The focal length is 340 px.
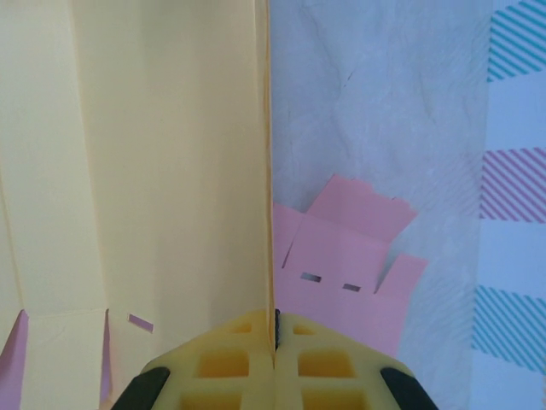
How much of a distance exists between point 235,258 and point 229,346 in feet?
0.372

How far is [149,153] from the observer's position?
0.597 ft

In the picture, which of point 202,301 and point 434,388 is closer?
point 202,301

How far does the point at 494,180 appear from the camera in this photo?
1.389 feet

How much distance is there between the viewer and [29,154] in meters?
0.169

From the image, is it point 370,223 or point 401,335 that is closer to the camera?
point 370,223

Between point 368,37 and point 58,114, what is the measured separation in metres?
0.256

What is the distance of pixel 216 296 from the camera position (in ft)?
0.609

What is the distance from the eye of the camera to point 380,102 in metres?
0.311

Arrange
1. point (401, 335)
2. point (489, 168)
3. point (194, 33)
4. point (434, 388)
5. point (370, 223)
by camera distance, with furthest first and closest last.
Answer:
point (489, 168)
point (434, 388)
point (401, 335)
point (370, 223)
point (194, 33)

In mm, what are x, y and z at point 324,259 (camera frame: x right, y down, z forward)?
(46, 44, 279)

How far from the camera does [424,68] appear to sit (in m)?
0.349

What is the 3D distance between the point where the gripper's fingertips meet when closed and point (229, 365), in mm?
24

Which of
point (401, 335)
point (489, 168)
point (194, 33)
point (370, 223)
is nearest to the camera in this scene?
point (194, 33)

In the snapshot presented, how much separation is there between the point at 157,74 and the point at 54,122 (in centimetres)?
5.9

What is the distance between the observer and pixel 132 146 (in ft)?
0.596

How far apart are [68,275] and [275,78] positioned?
18.5cm

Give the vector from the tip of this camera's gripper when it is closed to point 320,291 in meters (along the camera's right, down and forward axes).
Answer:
(0.042, 0.037, 0.188)

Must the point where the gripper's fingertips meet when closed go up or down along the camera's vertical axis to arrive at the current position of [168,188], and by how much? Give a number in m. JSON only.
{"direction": "up", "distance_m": 0.045}

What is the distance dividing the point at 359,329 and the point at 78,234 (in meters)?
0.246

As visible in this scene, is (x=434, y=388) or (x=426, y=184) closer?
(x=426, y=184)

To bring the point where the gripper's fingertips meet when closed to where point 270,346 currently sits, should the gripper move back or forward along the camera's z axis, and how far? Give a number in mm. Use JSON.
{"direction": "back", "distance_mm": 20}

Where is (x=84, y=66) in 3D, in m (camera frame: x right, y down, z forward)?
(-0.098, -0.074, 0.176)

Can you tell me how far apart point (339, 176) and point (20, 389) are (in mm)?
248

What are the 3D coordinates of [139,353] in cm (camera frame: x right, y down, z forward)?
(-7.4, 8.4, 19.1)

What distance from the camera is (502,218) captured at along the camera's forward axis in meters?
0.417

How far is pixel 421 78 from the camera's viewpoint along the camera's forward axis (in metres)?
0.347
